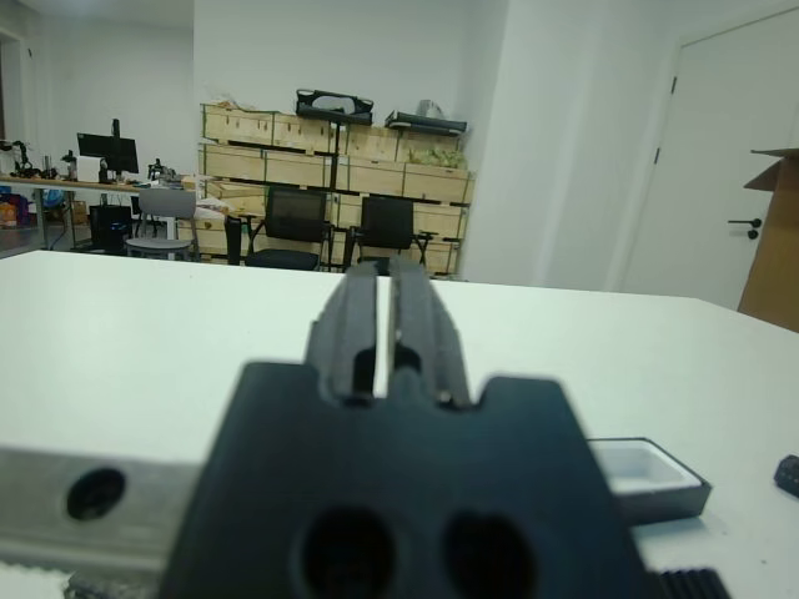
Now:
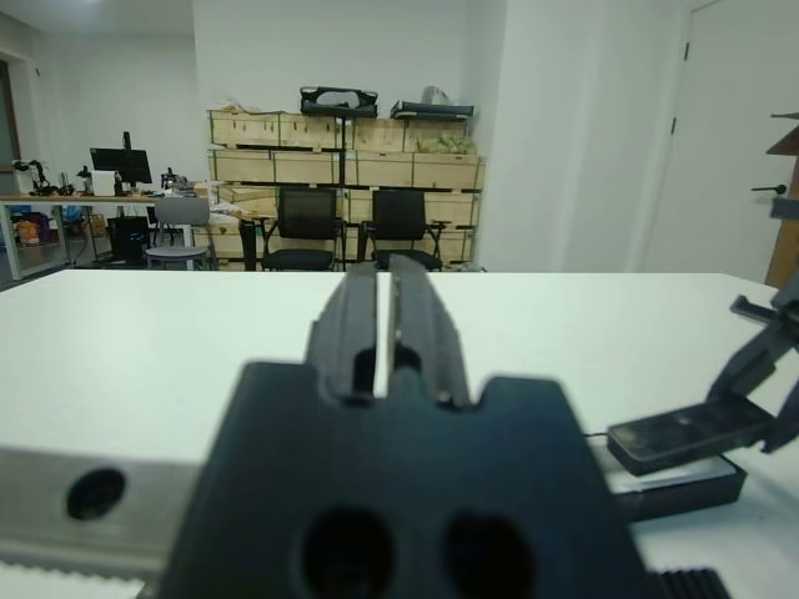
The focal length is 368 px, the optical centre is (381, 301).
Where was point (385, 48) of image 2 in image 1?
[384, 58]
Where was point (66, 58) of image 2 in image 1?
[61, 41]
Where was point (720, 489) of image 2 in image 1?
[685, 502]
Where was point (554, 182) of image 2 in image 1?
[541, 202]
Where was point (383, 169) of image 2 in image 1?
[375, 176]
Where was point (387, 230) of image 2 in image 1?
[375, 237]
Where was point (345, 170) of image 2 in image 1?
[336, 174]
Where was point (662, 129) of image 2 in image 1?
[645, 158]
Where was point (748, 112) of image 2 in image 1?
[729, 147]
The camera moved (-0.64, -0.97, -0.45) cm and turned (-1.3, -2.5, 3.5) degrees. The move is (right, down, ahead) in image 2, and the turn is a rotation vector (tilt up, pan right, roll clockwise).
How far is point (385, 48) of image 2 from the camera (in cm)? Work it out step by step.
Match in image 1: (384, 58)
Lens distortion: small
Corrected for the turn = (384, 58) rotated by (1.3, 2.5, -3.5) degrees = (385, 46)
Disparity in y = 46 - 48 = -2 px, too small to triangulate
Estimated depth ≈ 314.0 cm
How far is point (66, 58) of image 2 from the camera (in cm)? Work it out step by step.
Match in image 1: (61, 41)
Lens distortion: too large to triangulate
Estimated depth ≈ 344.7 cm
